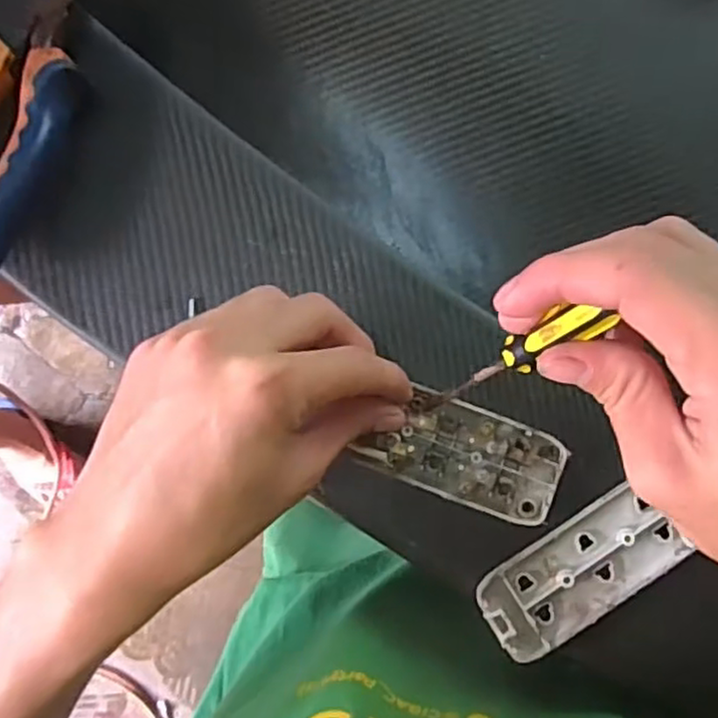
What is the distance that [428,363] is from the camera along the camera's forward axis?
0.342 metres

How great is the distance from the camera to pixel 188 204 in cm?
36.1

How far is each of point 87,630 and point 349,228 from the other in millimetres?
204

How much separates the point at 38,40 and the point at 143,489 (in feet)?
0.770

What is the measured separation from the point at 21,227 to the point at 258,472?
184 mm

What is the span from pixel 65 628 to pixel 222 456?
7.9 centimetres

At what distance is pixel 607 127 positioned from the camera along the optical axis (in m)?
0.364

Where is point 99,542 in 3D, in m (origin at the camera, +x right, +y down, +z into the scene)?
(-0.086, 0.062, 0.258)

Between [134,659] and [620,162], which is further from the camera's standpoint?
[134,659]

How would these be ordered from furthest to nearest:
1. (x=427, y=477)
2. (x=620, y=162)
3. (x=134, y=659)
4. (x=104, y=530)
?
(x=134, y=659), (x=620, y=162), (x=427, y=477), (x=104, y=530)

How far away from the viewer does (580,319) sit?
20.8 centimetres

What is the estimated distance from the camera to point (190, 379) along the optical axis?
10.08 inches

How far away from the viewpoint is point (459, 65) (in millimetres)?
380

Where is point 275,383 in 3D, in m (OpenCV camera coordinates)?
(-0.027, 0.008, 0.249)

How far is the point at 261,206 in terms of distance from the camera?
358 mm

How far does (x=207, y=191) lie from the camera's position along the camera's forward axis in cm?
36.1

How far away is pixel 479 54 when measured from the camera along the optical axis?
0.380m

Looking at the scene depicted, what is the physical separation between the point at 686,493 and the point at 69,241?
0.305 m

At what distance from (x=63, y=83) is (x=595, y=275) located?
286 millimetres

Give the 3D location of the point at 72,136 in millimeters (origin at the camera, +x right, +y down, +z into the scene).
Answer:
(-134, -108, 361)

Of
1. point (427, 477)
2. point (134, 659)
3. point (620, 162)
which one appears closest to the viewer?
point (427, 477)

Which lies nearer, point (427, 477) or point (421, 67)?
point (427, 477)

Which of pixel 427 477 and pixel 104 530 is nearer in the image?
pixel 104 530
